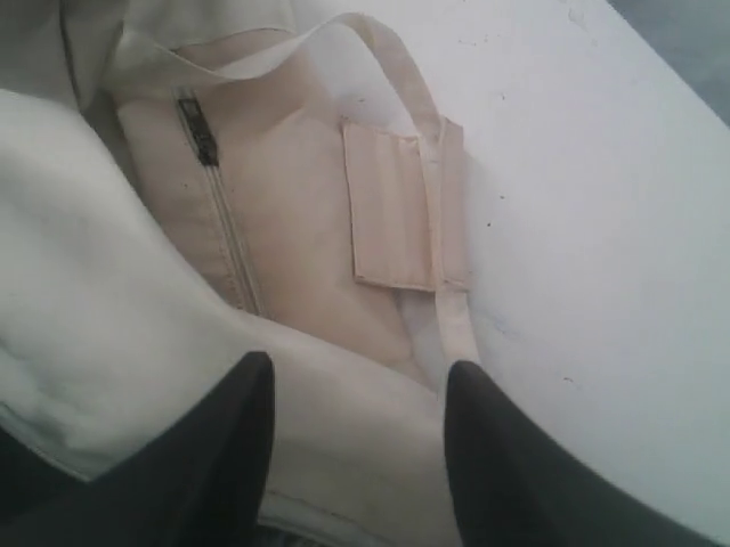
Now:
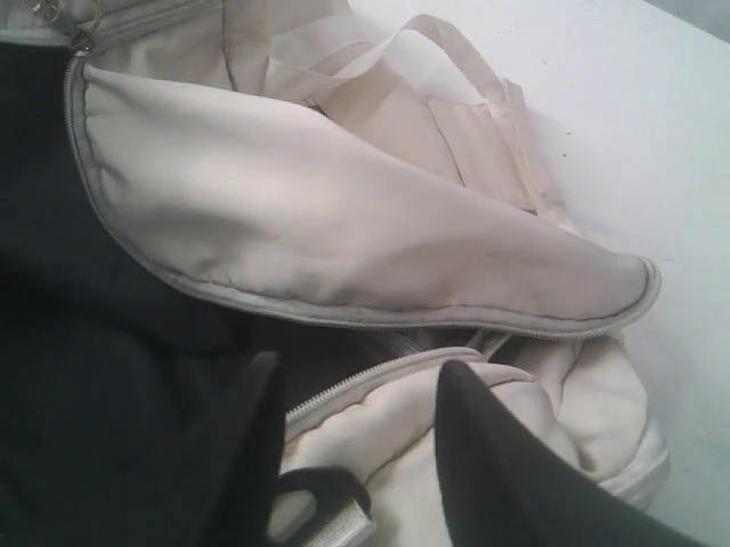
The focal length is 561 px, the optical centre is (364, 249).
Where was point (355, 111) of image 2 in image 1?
[242, 121]
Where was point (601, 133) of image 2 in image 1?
[541, 205]
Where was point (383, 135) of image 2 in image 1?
[268, 165]
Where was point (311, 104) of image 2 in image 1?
[187, 95]
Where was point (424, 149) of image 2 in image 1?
[316, 196]
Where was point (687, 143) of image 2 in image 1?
[633, 237]
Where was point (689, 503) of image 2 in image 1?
out of view
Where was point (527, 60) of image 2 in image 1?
[484, 87]
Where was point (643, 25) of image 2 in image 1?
[634, 70]
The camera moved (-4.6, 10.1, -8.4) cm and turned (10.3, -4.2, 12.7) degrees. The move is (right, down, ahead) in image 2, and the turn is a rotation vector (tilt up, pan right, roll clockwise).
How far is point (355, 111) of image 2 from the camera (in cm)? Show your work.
Same point in image 1: (242, 121)
Lens distortion: small
Corrected for the turn = (242, 121) rotated by (-10.3, 4.2, -12.7) degrees = (273, 249)
Disparity in y = 249 - 111 = 138 px
Pixels from centre = 249 - 249 = 0 px
Depth = (focal length * move down - pixels from centre * move ahead) / disparity = (561 * 10.1 - 0 * (-8.4)) / 138 = (5666.1 - 0) / 138 = 5666.1 / 138 = 41.1 cm
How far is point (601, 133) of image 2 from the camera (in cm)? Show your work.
Same point in image 1: (541, 205)
Lens distortion: small
Corrected for the turn = (541, 205) rotated by (-10.3, 4.2, -12.7) degrees = (583, 262)
Disparity in y = 262 - 133 = 129 px
Pixels from centre = 262 - 249 = 13 px
Depth = (focal length * move down - pixels from centre * move ahead) / disparity = (561 * 10.1 - 13 * (-8.4)) / 129 = (5666.1 - (-109.2)) / 129 = 5775.3 / 129 = 44.8 cm
